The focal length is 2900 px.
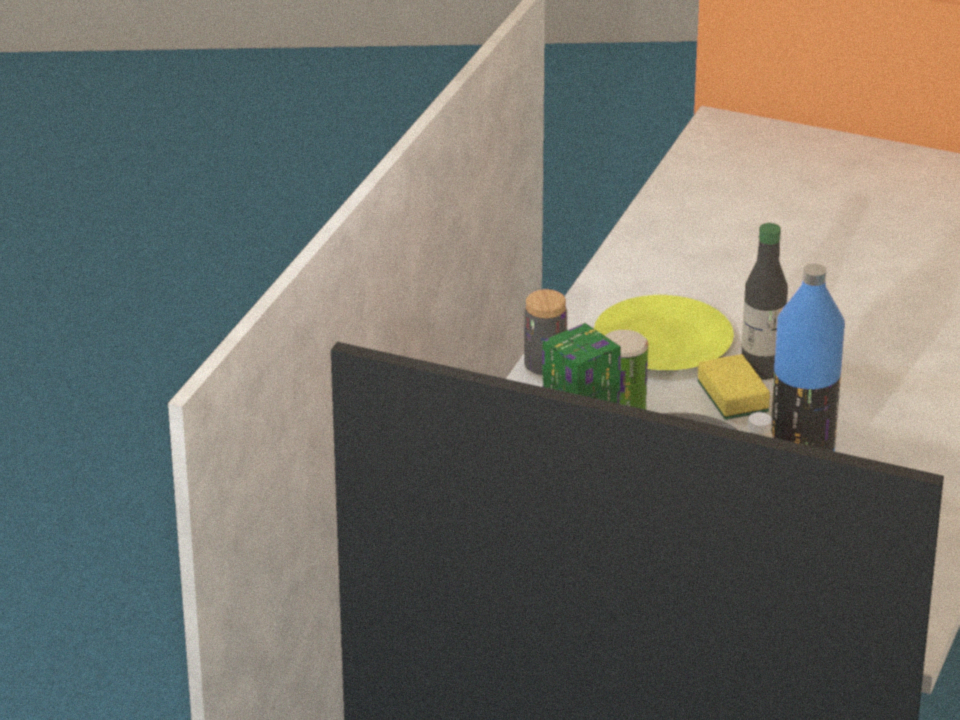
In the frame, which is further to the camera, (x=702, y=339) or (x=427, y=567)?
(x=702, y=339)

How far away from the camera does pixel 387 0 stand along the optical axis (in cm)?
685.7

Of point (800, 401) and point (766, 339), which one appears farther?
point (766, 339)

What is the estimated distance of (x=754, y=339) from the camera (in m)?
4.066

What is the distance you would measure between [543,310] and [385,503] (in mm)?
573

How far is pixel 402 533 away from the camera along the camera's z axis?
3584 mm

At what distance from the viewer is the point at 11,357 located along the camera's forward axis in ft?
19.000

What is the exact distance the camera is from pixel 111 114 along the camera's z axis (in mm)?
6639

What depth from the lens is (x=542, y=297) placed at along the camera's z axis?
160.28 inches

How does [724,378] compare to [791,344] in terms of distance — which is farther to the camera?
[724,378]

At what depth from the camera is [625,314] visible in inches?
166.28

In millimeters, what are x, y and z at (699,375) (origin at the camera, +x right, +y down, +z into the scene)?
(308, 22, 4081)

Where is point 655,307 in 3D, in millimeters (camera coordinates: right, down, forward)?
(256, -77, 4240)

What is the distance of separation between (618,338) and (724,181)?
0.684 metres

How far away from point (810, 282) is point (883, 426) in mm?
344

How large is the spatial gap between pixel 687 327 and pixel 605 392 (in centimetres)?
46.5

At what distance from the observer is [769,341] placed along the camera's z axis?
4.063 metres

